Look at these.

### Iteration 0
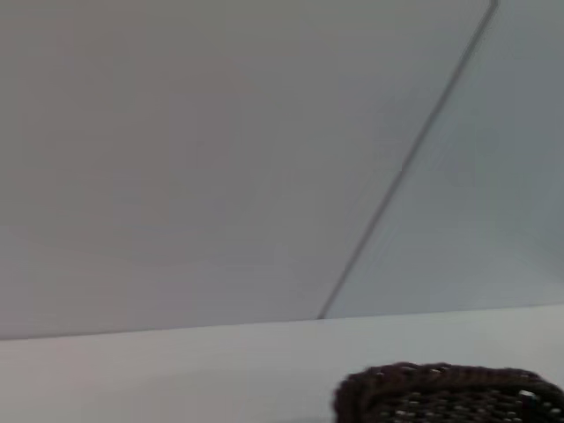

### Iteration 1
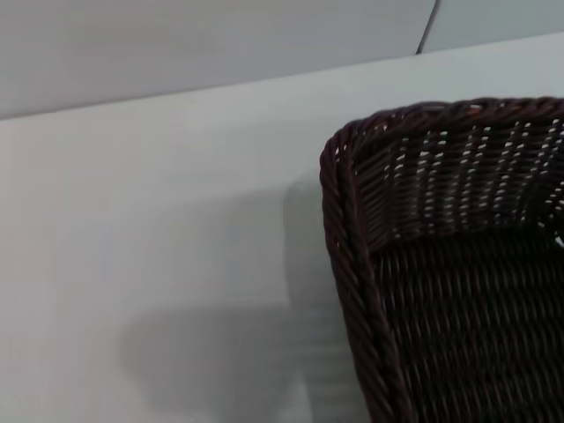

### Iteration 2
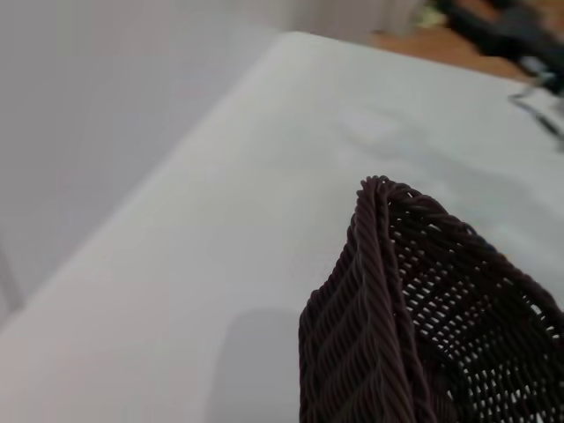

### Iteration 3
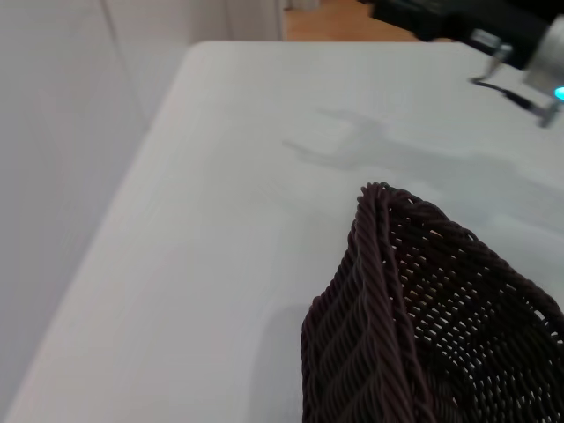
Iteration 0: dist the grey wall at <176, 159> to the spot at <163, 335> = 15 cm.
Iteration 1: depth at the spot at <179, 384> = 31 cm.
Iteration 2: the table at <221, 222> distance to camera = 58 cm.
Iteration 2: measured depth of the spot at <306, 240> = 57 cm.
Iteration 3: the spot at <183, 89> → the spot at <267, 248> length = 31 cm.
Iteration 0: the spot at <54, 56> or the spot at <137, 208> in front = The spot at <54, 56>.
